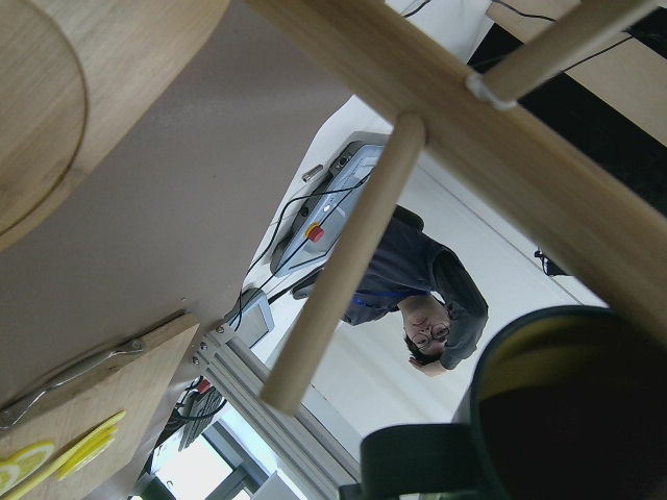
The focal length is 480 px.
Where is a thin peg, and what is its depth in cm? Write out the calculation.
Location: (344, 261)
Endpoints: (275, 407), (418, 117)
Size in the image = √((418 - 275)² + (407 - 117)²) = 323 px
Real size ≈ 7.9 cm
Depth = focal length × real size / size in the image = 480 × 7.9 / 323 = 11.7 cm
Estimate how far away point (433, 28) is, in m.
0.72
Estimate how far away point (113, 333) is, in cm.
38.0
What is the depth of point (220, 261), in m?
0.44
